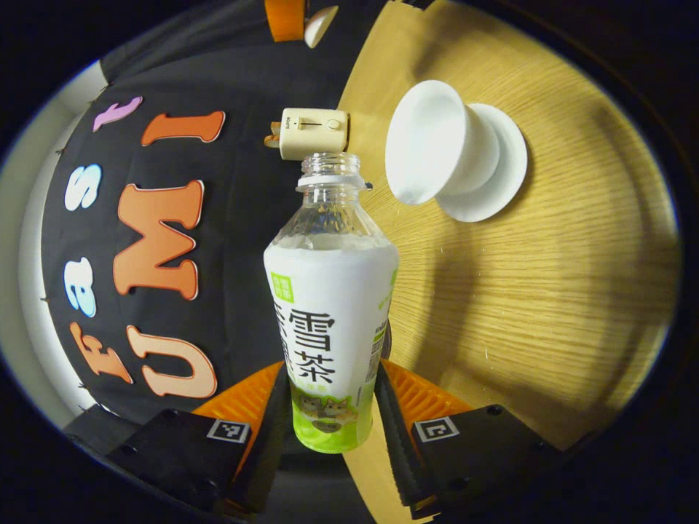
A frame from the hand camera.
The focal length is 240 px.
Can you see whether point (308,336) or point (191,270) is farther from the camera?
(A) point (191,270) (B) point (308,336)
(A)
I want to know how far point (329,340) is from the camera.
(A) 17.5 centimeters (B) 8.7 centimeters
(B)
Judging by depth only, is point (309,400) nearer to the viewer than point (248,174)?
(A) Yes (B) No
(A)
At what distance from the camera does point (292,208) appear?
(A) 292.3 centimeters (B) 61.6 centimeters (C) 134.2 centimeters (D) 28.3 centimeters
(B)
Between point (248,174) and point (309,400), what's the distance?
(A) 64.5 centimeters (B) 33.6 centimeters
(A)
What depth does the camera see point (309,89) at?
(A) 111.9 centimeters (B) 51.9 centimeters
(B)
